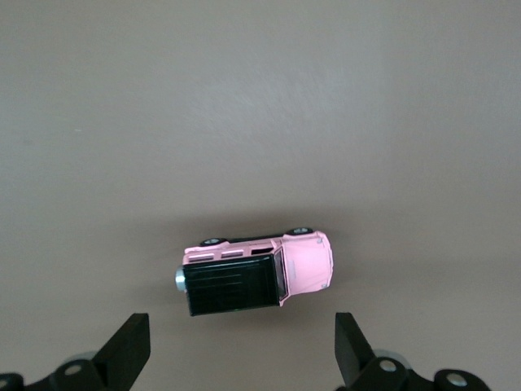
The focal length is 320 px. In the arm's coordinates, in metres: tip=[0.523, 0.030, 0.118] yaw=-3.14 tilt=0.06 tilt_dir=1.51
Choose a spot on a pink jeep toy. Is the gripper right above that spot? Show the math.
Pink jeep toy: pixel (234, 274)
Spot straight below the gripper: (250, 264)
Error right in the picture ≈ -0.013 m
Error up in the picture ≈ -0.008 m
Picture right, in the arm's axes = (cos(yaw), sin(yaw)) = (cos(-3.14), sin(-3.14)) = (-1.000, -0.002)
Picture up, in the arm's axes = (-sin(yaw), cos(yaw)) = (0.002, -1.000)
Move = error right × picture right + error up × picture up = -0.013 × (-1.000, -0.002) + (-0.008) × (0.002, -1.000) = (0.013, 0.008) m
Target = tip + move = (0.523, 0.030) + (0.013, 0.008) = (0.536, 0.038) m
Distance to move = √(0.013² + 0.008²) = 0.015 m
Lined up (within 0.02 m)? 0.015 < 0.02, so yes
